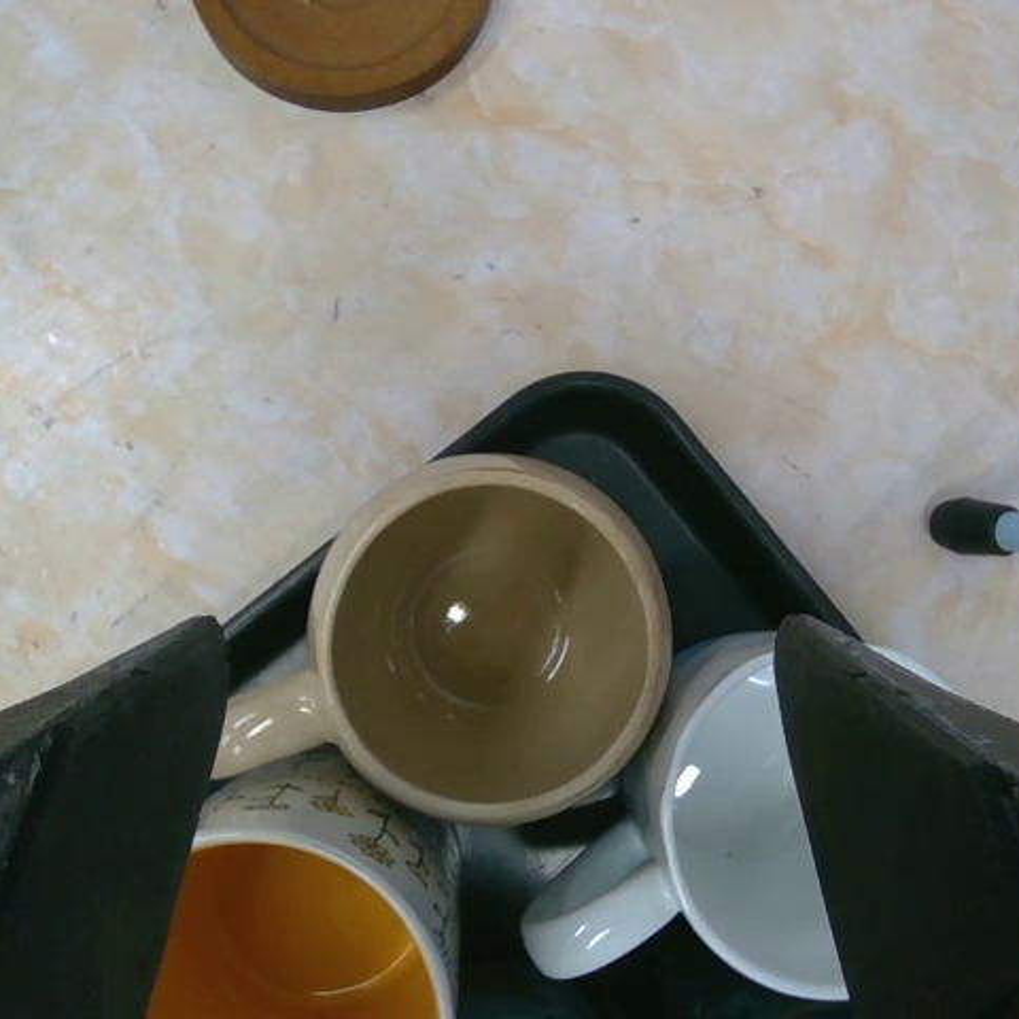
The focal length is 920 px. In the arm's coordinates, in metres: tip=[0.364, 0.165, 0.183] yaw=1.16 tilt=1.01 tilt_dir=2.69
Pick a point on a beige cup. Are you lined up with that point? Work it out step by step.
Beige cup: pixel (474, 712)
Where the gripper would land, going straight down: (477, 643)
Error right in the picture ≈ -0.001 m
Error up in the picture ≈ -0.022 m
Picture right, in the arm's axes = (cos(yaw), sin(yaw)) = (cos(1.16), sin(1.16)) = (0.399, 0.917)
Picture up, in the arm's axes = (-sin(yaw), cos(yaw)) = (-0.917, 0.399)
Move = error right × picture right + error up × picture up = -0.001 × (0.399, 0.917) + (-0.022) × (-0.917, 0.399) = (0.020, -0.010) m
New position = tip + move = (0.364, 0.165) + (0.020, -0.010) = (0.384, 0.155) m
Distance to move = √(0.020² + (-0.010)²) = 0.022 m
Lined up (within 0.02 m)? 0.022 ≥ 0.02, so no
